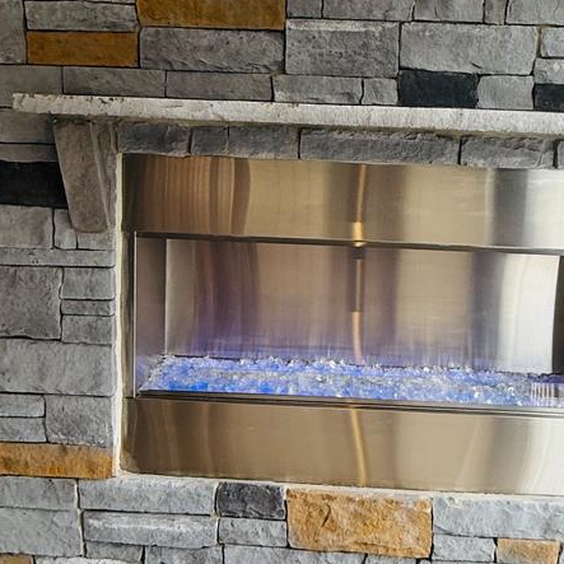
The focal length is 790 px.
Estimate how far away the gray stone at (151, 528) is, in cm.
204.8
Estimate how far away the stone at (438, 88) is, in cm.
184.5
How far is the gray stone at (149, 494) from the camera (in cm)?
199.4
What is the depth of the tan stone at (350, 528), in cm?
197.3
